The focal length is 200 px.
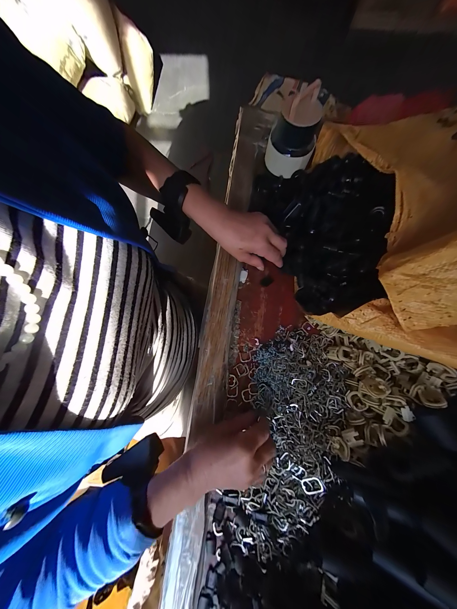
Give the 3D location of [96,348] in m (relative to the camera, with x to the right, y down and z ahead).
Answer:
(-0.105, 0.035, 0.156)

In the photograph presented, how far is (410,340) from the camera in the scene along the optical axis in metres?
0.22

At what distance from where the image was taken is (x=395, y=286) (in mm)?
191

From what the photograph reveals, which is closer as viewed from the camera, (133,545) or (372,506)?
(133,545)

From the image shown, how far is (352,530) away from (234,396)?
21.4 centimetres

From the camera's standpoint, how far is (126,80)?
4.158ft

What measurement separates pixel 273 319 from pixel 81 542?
0.33 metres

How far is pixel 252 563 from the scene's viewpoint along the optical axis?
0.858ft

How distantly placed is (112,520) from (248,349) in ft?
0.79

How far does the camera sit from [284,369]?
0.30 metres

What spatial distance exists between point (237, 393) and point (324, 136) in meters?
0.45

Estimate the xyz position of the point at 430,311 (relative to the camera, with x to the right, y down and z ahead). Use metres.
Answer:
(0.197, 0.006, 0.190)

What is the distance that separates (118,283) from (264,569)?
0.40m

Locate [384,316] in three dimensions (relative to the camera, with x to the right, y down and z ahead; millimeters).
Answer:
(185, 14, 231)

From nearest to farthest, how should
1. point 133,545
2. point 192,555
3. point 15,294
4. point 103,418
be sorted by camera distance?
point 15,294 → point 103,418 → point 133,545 → point 192,555

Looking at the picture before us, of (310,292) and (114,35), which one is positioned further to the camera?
(114,35)

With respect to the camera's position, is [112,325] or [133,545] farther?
[133,545]

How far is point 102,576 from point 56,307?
0.831ft

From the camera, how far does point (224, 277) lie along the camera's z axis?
334 mm

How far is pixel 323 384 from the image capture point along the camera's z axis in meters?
0.30

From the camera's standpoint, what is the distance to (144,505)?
0.674 ft

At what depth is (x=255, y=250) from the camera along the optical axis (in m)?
0.28

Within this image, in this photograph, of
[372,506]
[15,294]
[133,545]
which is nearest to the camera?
[15,294]
